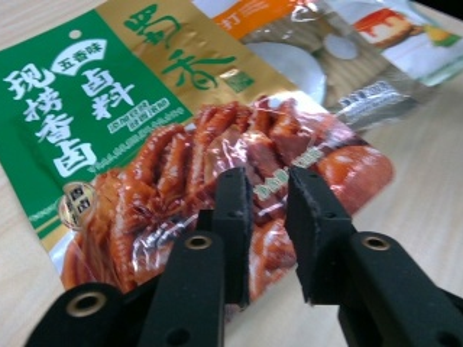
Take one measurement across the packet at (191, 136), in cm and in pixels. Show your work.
Actual size: about 16.1 cm
Edge pixels: (32, 224), (290, 83)
Apparent size = sqrt((290 - 32)^2 + (224 - 83)^2) = 294 px
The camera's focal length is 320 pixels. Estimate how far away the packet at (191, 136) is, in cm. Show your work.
Depth = focal length * actual size / apparent size = 320 * 16.1 / 294 = 17.5 cm
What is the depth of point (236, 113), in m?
0.178
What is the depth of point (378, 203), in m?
0.192
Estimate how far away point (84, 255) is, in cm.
15.3
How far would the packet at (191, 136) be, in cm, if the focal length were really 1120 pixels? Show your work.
Depth = focal length * actual size / apparent size = 1120 * 16.1 / 294 = 61.3 cm
